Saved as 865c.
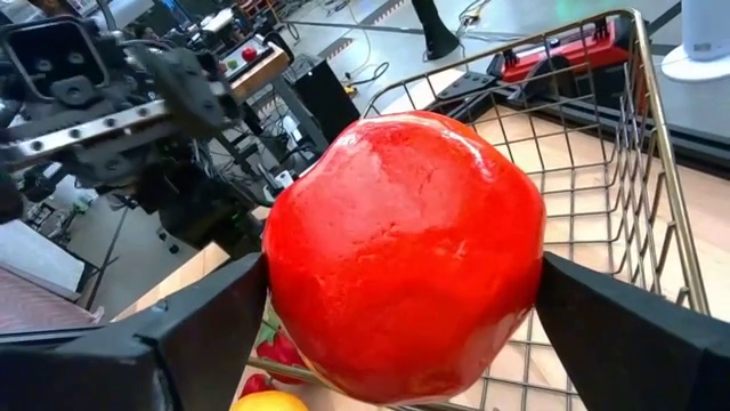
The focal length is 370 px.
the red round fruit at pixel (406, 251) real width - 6.8 cm.
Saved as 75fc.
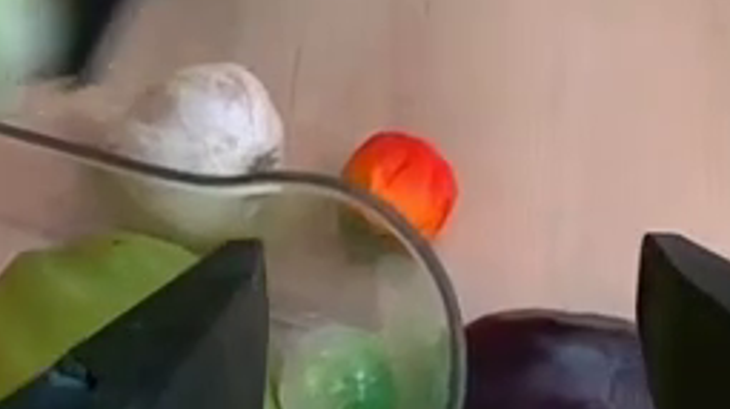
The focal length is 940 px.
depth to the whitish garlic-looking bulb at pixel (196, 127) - 23.3 cm.
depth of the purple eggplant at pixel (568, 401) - 21.1 cm.
